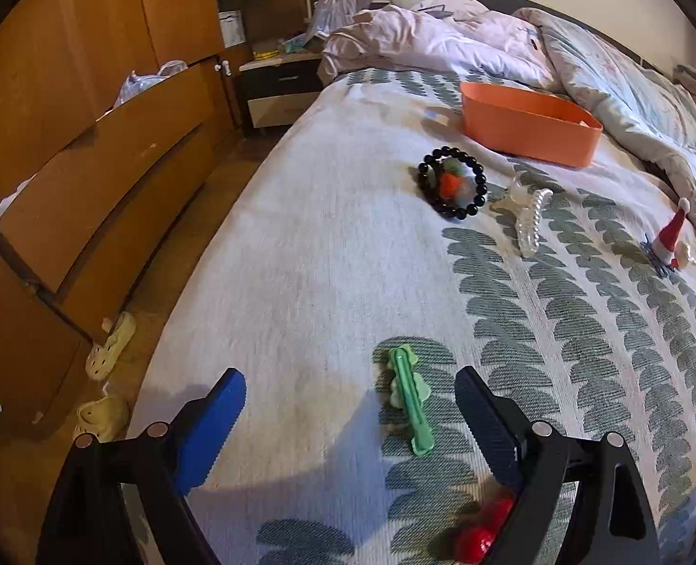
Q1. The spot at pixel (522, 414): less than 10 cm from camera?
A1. yes

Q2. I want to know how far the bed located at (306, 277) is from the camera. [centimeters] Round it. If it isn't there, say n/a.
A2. 19

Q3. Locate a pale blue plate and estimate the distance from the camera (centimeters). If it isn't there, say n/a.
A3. n/a

